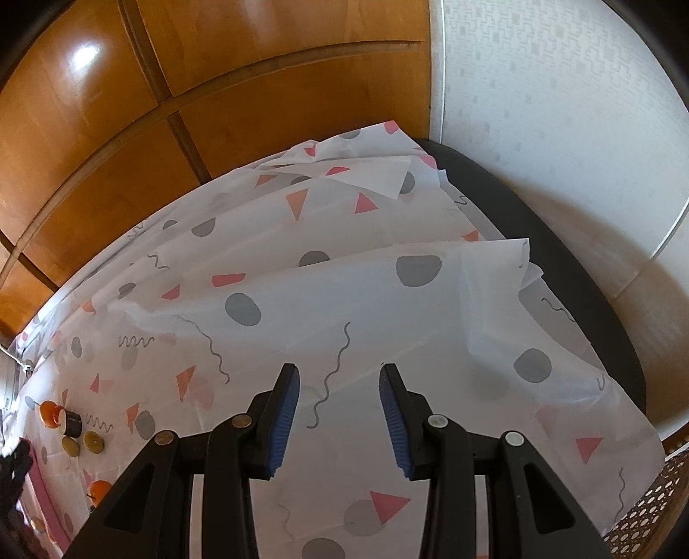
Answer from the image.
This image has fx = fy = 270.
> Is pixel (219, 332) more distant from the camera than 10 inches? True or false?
false
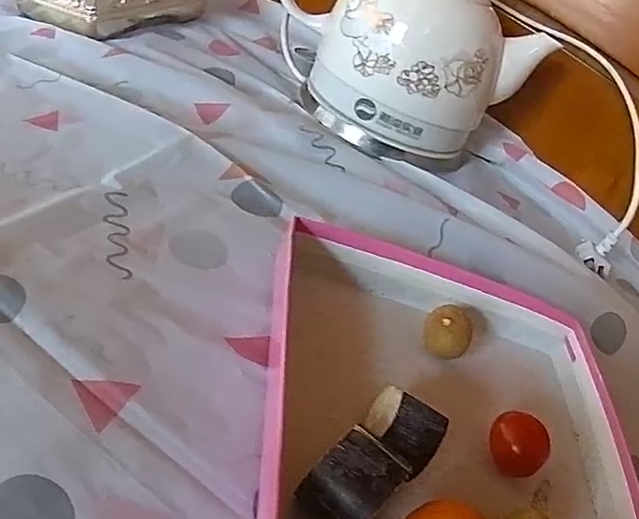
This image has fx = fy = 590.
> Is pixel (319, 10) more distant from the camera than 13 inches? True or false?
true
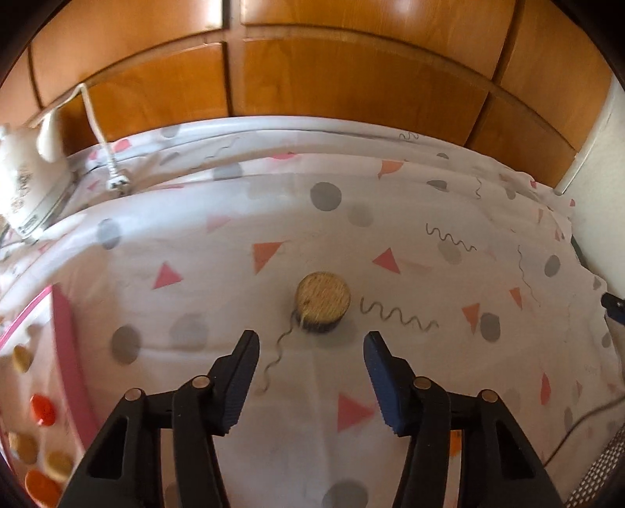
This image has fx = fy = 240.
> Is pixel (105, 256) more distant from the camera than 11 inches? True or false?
false
